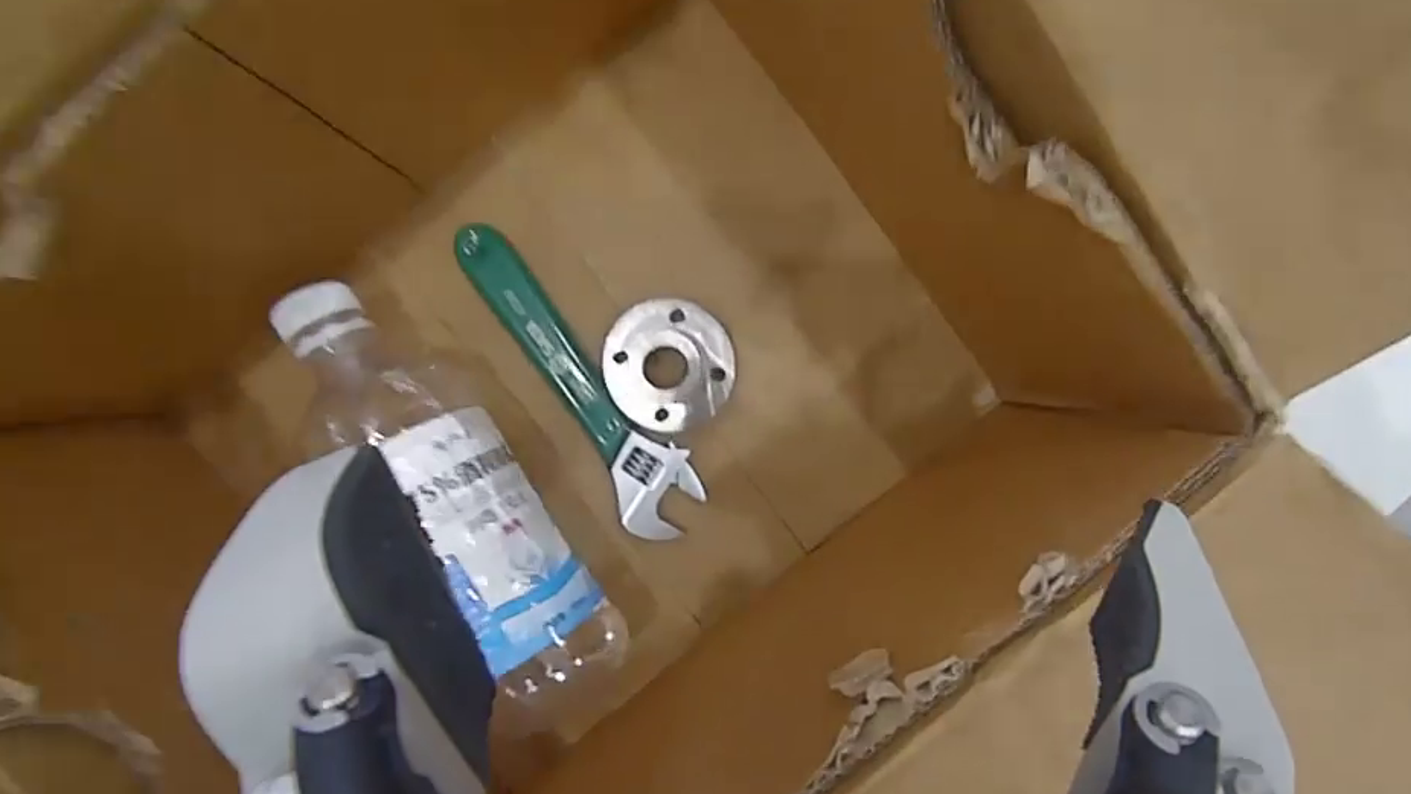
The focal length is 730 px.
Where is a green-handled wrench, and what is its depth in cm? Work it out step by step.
Pixel: (646, 468)
Endpoints: (489, 226), (661, 499)
Span in pixels = √((661 - 489)² + (499 - 226)²) = 323 px
Actual span ≈ 13.5 cm
Depth = focal length × actual span / span in pixels = 730 × 13.5 / 323 = 30.5 cm
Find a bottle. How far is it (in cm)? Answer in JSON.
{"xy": [550, 636], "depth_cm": 27.6}
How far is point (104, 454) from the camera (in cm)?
26.0
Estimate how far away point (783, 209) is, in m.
0.32
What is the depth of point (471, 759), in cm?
9.2
